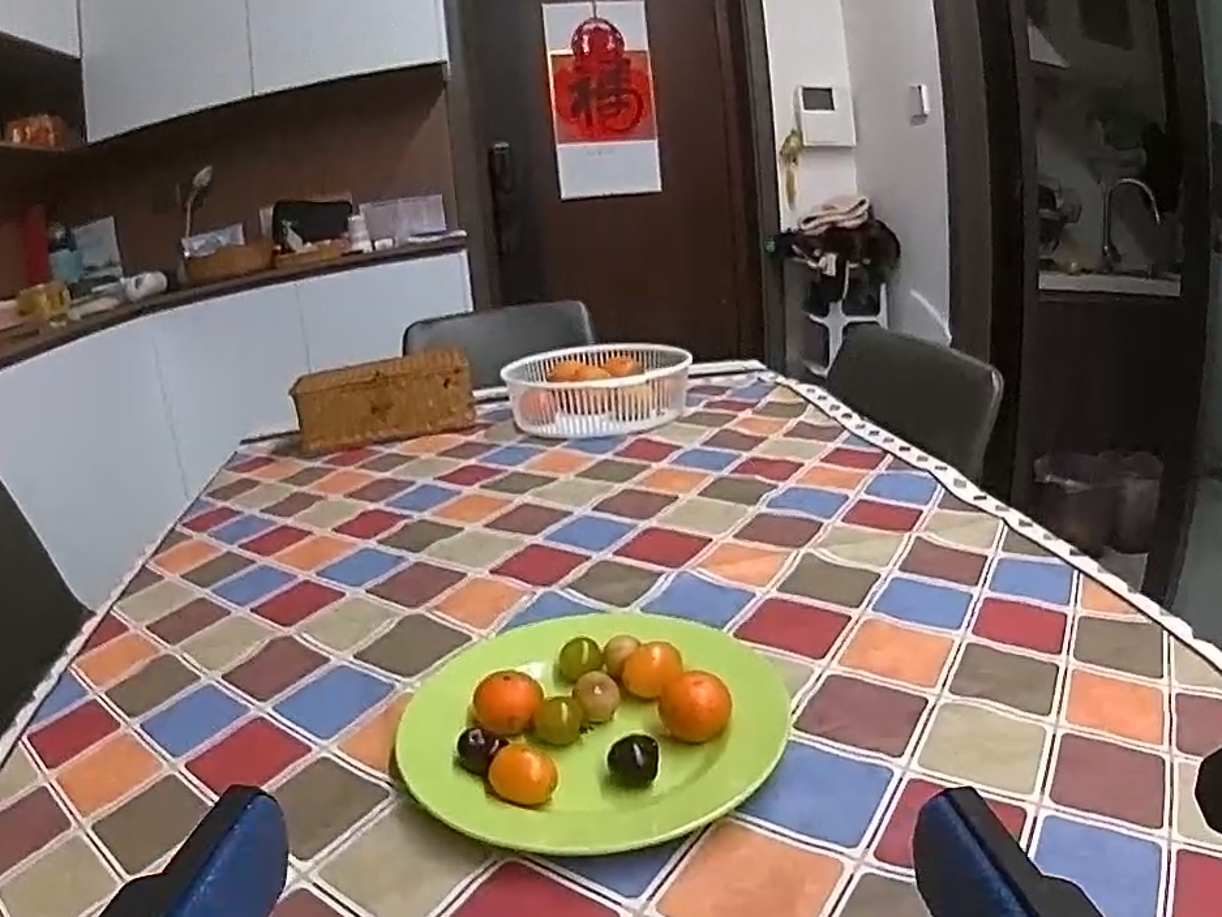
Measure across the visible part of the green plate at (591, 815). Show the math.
Actual span ≈ 21.6 cm
Opposite edges: (397, 735), (787, 735)
Span in pixels = 787 - 397 = 390 px
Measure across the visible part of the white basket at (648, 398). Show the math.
Actual span ≈ 23.3 cm
Opposite edges: (509, 397), (687, 384)
Span in pixels = sqrt((687 - 509)^2 + (397 - 384)^2) = 178 px
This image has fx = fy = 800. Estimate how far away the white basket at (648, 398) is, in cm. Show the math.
Distance = focal length * actual span / span in pixels = 800 * 23.3 / 178 = 104.7 cm
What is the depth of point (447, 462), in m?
0.976
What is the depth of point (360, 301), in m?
1.969
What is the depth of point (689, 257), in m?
2.516
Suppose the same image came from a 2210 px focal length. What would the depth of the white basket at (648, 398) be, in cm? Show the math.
Distance = focal length * actual span / span in pixels = 2210 * 23.3 / 178 = 289.3 cm
